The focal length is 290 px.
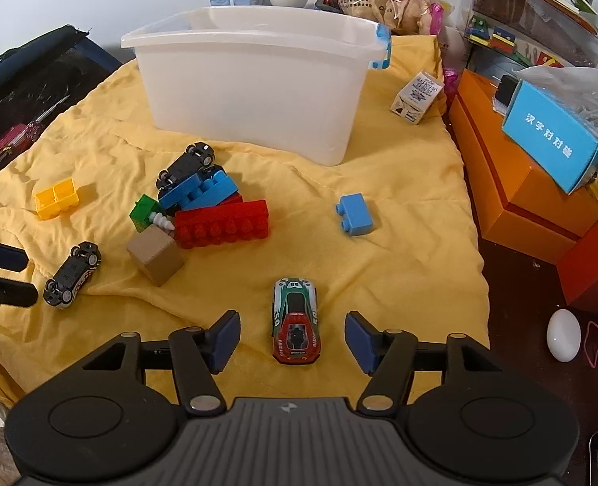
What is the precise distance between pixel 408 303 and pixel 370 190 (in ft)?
0.38

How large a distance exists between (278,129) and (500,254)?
0.27 meters

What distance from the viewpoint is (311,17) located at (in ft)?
0.98

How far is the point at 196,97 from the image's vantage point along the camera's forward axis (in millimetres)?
268

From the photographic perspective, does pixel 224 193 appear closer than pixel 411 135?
Yes

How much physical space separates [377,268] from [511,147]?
0.20 meters

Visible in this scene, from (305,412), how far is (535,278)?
12.81 inches

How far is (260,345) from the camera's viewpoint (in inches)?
7.02

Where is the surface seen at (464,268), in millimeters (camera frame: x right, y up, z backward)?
(141, -21, -221)

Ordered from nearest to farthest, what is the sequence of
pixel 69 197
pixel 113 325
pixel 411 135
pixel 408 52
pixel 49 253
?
pixel 113 325 → pixel 49 253 → pixel 69 197 → pixel 411 135 → pixel 408 52

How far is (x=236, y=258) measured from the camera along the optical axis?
222mm

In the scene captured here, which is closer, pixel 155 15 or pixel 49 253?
pixel 49 253

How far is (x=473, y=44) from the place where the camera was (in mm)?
481

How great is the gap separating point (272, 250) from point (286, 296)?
0.166ft

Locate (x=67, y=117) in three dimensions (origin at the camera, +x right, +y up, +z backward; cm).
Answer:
(-37.2, 20.7, -33.3)

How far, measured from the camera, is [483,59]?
44.2 cm

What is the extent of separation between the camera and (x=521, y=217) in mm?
235

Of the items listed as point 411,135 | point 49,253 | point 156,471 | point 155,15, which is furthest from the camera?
point 155,15

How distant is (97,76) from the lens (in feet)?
2.15

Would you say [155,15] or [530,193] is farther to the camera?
[155,15]

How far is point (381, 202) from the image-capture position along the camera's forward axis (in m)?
0.26

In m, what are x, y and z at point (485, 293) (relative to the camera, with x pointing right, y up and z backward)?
(0.153, -0.041, -0.204)

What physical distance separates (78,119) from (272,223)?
1.226 feet
